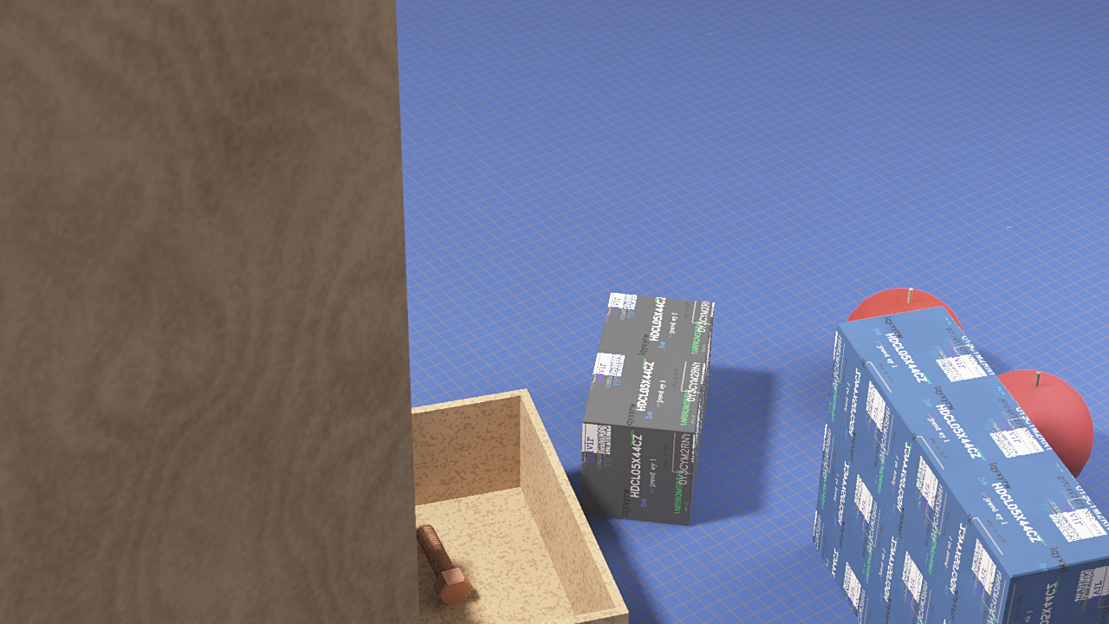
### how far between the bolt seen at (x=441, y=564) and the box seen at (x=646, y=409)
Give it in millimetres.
A string stretched from the bolt seen at (x=441, y=564) to the box seen at (x=646, y=409) would measure 153 mm.

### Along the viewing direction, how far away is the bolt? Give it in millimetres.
The depth at the bolt is 1182 mm.

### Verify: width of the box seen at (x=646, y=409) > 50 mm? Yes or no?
Yes

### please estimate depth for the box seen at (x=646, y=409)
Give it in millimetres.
The distance from the camera to the box seen at (x=646, y=409) comes out to 1212 mm.

